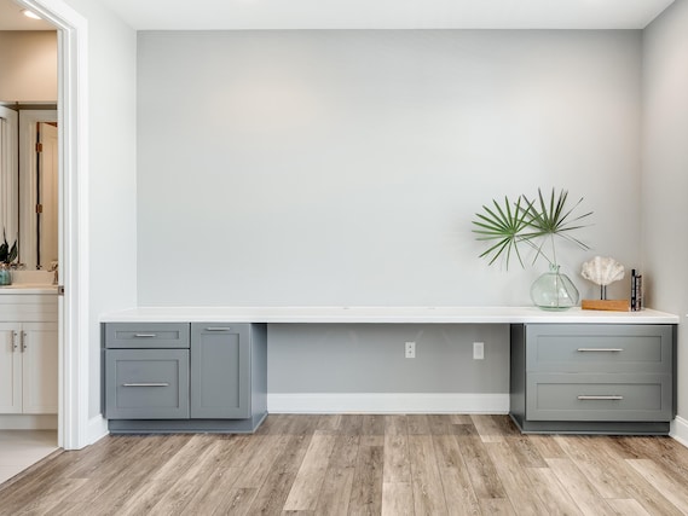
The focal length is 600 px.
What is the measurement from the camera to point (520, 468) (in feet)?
10.1

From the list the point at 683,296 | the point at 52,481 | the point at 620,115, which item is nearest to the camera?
the point at 52,481

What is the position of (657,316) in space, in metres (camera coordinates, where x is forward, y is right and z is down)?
(3.65, 1.89, 0.35)

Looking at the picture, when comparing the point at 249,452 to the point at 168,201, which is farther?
the point at 168,201

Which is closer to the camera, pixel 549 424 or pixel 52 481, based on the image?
pixel 52 481

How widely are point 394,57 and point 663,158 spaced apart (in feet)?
6.10

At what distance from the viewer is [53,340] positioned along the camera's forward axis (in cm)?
362

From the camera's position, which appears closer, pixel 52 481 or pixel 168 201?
pixel 52 481

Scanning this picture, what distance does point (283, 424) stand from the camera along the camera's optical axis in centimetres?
391

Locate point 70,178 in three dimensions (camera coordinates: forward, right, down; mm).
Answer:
(3397, -1533, -448)

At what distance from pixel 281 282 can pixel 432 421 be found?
1.38 meters

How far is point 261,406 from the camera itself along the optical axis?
401 centimetres

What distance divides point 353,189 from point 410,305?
0.89 meters

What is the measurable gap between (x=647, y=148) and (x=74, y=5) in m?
3.63

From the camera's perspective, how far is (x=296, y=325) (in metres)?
4.22

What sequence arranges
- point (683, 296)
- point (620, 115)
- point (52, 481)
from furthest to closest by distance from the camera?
1. point (620, 115)
2. point (683, 296)
3. point (52, 481)

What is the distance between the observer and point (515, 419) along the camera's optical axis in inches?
153

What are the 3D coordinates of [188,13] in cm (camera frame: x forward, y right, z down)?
(391, -101, -158)

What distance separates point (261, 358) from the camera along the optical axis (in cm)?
402

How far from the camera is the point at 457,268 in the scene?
4.16 m

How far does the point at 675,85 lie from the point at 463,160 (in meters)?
1.33

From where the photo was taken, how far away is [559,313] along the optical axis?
3.72 meters

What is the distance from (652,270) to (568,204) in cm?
68
